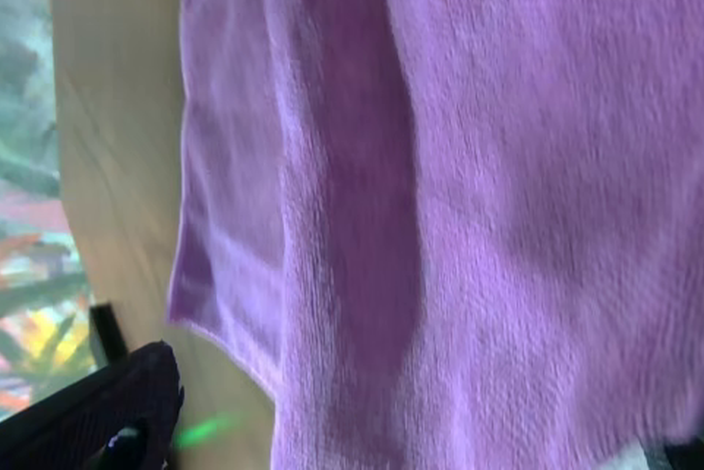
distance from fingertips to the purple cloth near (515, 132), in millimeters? 61 millimeters
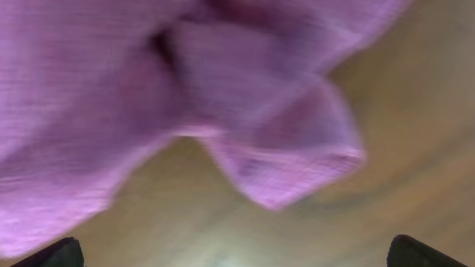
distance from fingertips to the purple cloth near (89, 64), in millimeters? 96 millimeters
